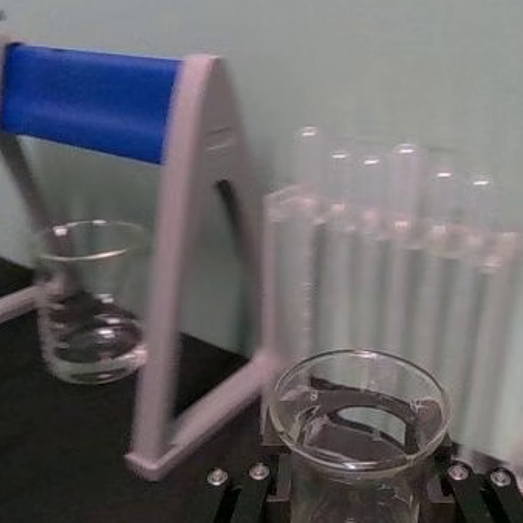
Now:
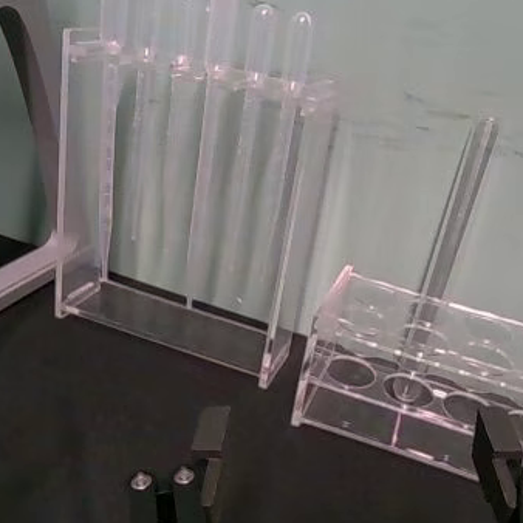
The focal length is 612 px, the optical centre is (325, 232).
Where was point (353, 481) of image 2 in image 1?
out of view
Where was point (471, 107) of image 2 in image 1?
out of view
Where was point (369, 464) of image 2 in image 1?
out of view
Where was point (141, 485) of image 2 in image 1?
on the gripper
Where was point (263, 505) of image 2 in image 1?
out of view
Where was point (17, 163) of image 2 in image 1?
[229, 288]
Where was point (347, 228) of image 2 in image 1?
out of view
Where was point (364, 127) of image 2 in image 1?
out of view
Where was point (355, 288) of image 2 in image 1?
out of view
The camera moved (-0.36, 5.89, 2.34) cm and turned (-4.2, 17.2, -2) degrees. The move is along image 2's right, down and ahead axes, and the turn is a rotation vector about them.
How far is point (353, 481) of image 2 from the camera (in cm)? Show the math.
In image 1: out of view, so can't triangulate
Estimated depth ≈ 31.9 cm
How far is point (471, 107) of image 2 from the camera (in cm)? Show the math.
In image 1: out of view, so can't triangulate
Estimated depth ≈ 35.9 cm
